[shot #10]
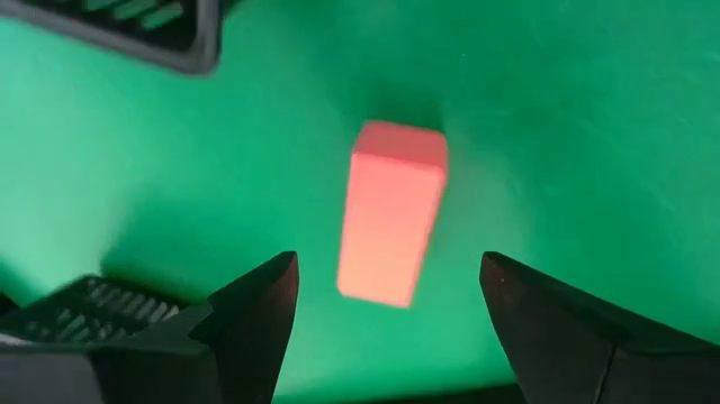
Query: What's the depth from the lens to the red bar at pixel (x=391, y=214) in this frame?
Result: Somewhere near 5 inches.
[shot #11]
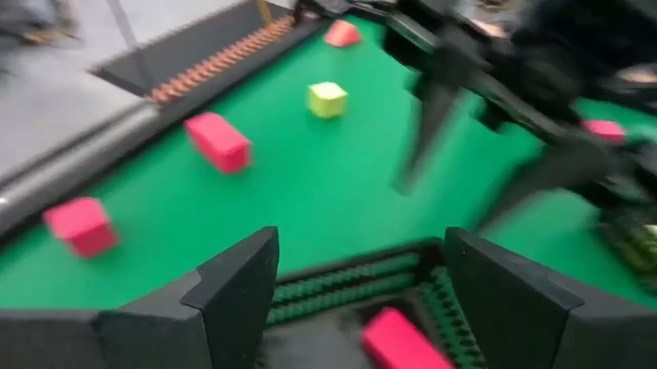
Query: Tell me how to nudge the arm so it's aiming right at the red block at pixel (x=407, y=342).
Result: Correction is 2 inches to the right and 5 inches down.
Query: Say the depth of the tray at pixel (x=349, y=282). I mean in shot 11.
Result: That's 9 inches.
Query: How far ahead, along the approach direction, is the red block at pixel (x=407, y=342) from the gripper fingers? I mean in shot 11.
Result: 3 inches forward.
